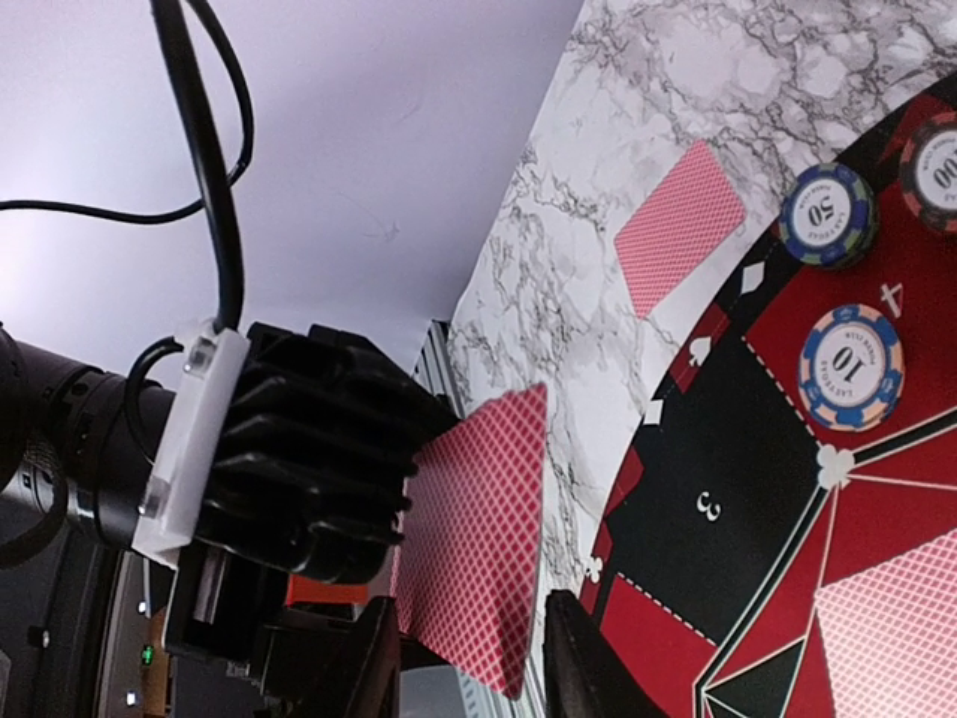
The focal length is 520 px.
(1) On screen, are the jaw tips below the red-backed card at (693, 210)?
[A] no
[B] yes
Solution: B
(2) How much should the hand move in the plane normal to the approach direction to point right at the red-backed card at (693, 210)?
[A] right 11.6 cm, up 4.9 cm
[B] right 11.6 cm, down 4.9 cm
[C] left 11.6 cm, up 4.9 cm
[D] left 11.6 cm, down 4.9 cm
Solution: A
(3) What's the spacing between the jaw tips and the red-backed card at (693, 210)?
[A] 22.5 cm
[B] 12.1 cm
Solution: A
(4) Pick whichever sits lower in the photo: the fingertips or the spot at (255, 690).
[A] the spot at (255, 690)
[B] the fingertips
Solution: A
